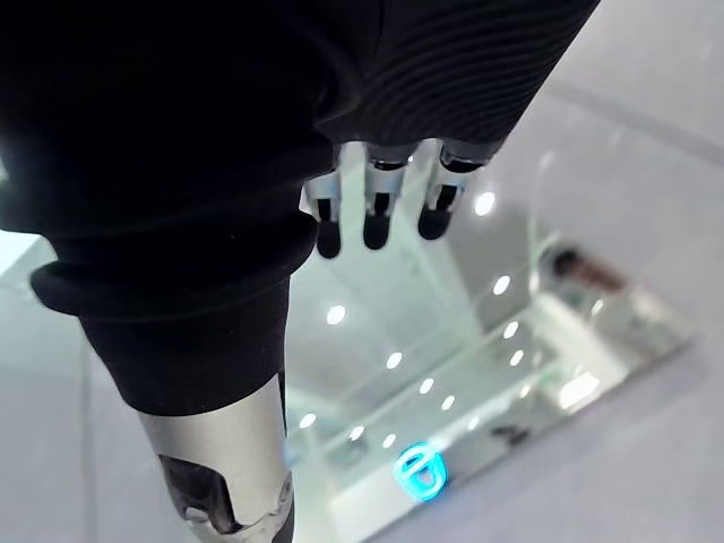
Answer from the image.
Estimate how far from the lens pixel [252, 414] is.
Around 12.2 centimetres
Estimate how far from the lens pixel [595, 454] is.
Around 38.1 centimetres
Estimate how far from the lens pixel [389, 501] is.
Around 44.5 centimetres
